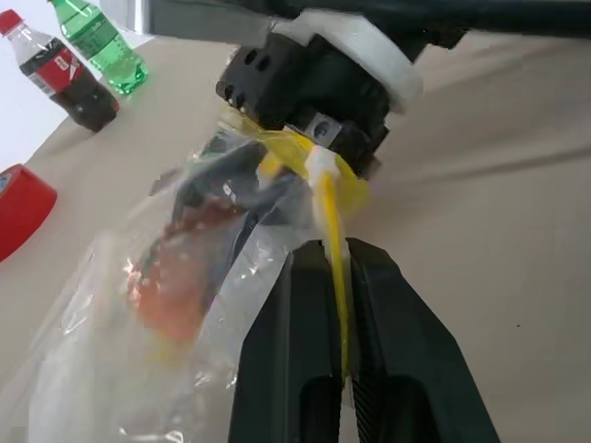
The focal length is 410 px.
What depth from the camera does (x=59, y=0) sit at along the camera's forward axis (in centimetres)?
49.5

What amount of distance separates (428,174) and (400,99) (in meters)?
0.04

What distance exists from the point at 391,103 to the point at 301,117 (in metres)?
0.03

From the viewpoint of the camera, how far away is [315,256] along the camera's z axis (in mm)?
80

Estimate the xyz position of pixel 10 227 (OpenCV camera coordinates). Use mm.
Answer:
(-291, 6, 408)

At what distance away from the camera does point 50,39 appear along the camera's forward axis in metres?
0.48

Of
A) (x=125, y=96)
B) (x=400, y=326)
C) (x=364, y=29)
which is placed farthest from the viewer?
(x=125, y=96)

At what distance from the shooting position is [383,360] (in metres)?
0.06

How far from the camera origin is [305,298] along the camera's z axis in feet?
0.23

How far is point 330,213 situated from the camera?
0.09 metres

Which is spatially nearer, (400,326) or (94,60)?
(400,326)

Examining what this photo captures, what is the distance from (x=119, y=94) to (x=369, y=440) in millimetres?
629

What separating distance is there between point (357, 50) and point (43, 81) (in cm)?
49.5

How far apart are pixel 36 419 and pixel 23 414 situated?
16 millimetres

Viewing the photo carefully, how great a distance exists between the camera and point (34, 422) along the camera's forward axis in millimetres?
210

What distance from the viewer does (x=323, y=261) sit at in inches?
3.13

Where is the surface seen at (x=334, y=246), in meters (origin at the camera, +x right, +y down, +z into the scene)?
(0.008, 0.005, 0.083)

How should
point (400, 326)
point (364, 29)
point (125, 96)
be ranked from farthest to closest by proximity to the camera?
point (125, 96)
point (364, 29)
point (400, 326)

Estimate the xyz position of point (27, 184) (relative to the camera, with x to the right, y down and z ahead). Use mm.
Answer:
(-287, -40, 426)

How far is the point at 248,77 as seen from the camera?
0.14m

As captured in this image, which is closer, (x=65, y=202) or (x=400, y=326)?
(x=400, y=326)

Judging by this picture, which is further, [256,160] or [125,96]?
[125,96]
